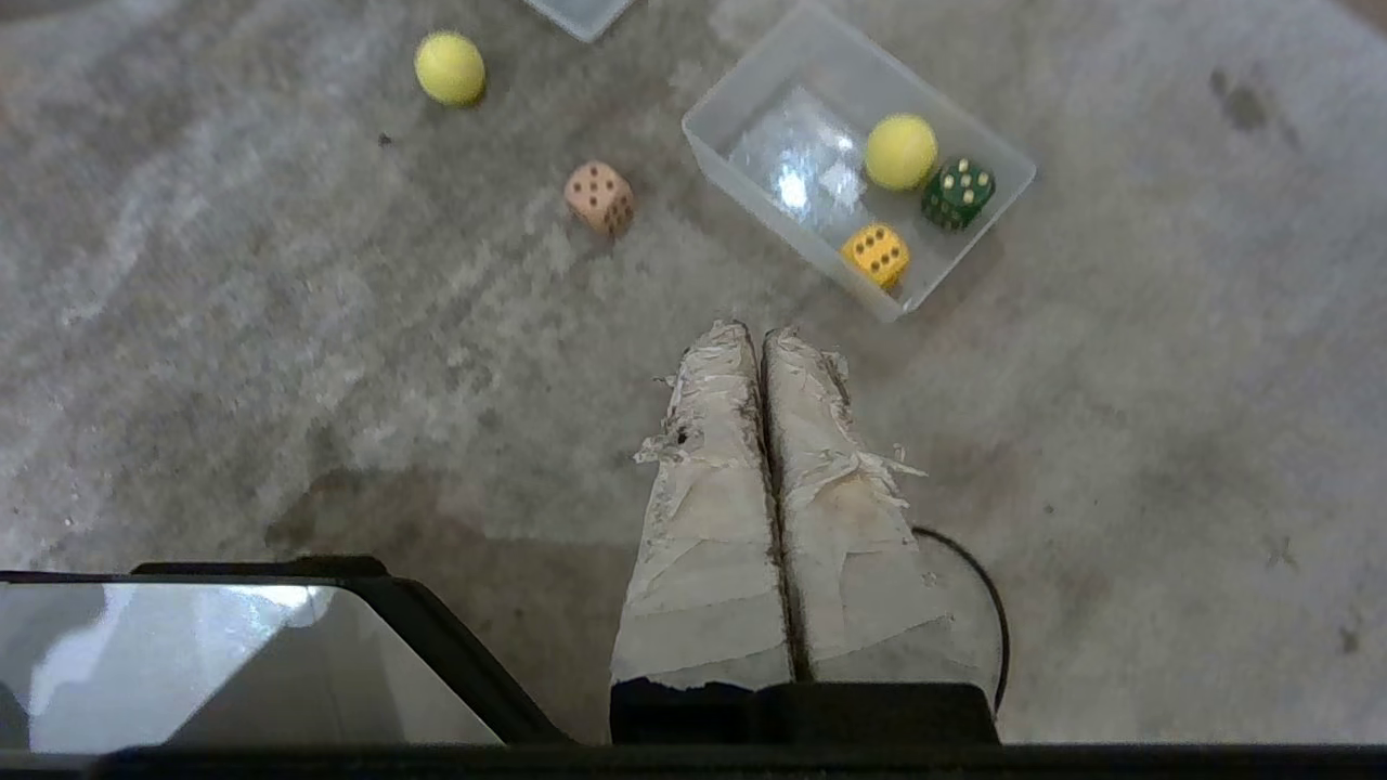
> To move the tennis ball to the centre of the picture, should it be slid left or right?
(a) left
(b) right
a
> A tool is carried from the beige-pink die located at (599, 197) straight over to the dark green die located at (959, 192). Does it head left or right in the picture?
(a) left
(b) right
b
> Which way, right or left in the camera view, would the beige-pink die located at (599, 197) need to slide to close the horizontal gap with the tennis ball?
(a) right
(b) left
a
